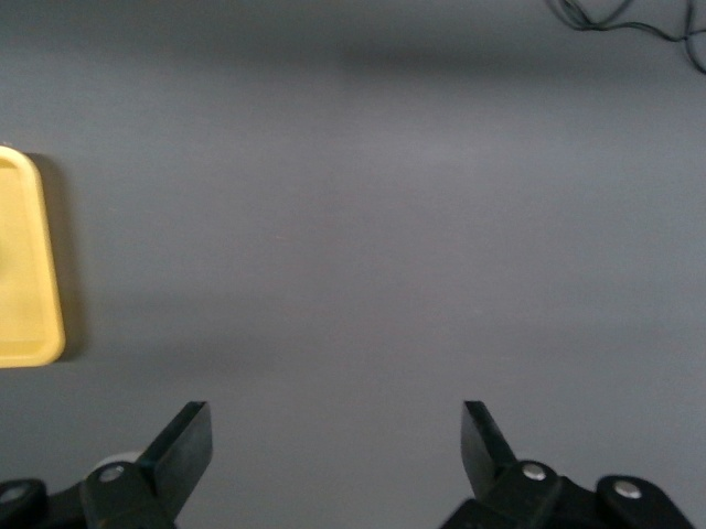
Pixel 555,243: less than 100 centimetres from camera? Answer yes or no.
Yes.

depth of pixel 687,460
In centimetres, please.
~69.1 centimetres.

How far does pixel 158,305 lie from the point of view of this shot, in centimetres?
~56.0 centimetres.

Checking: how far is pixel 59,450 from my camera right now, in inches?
~23.1 inches.

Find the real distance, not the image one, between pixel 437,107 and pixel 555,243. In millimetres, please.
~250 millimetres.

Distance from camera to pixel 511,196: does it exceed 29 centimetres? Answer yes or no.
Yes.

